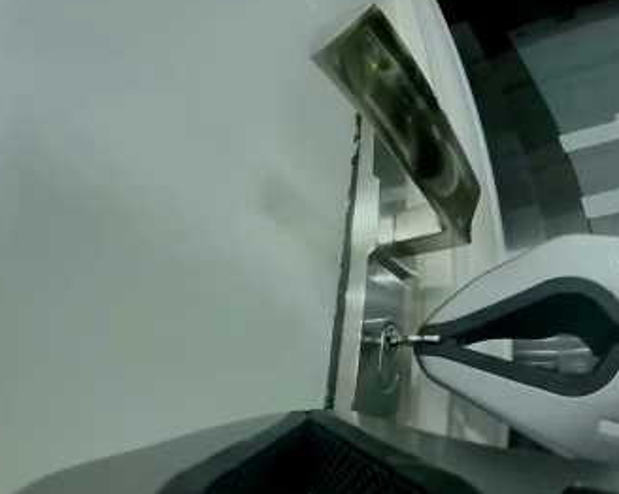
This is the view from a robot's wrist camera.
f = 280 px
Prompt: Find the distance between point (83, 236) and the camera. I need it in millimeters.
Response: Point (83, 236) sits about 71 millimeters away.

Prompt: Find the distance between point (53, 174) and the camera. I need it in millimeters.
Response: Point (53, 174) sits about 67 millimeters away.

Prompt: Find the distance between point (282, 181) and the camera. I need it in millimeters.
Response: Point (282, 181) sits about 134 millimeters away.

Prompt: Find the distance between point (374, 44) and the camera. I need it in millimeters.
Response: Point (374, 44) sits about 74 millimeters away.

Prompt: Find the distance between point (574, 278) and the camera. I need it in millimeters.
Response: Point (574, 278) sits about 93 millimeters away.

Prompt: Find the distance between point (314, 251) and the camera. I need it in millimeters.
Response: Point (314, 251) sits about 140 millimeters away.

